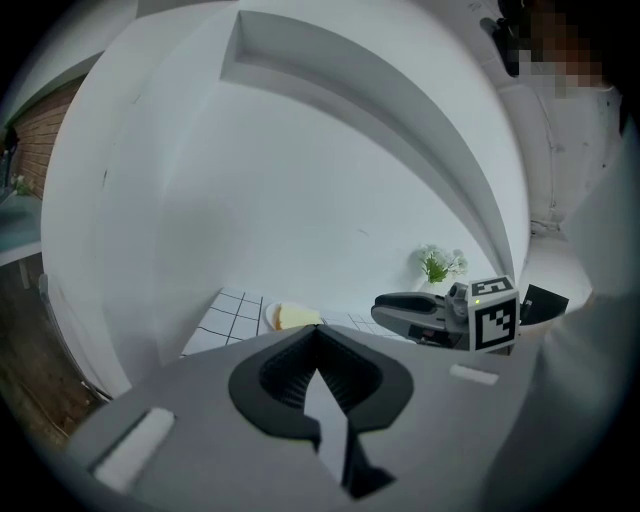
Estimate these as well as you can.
In this picture, how far from the camera is the point at x=326, y=222 in millimeters? Digits only.
=> 429
In this picture, how far from the camera is the point at x=359, y=205 in millimeters? Digits only.
=> 445
In this picture, how far from the camera is the point at x=387, y=315 in millimeters? Digits only.
=> 182
In this picture, how far from the camera is the point at x=360, y=323 in millimeters? Digits only.
=> 484
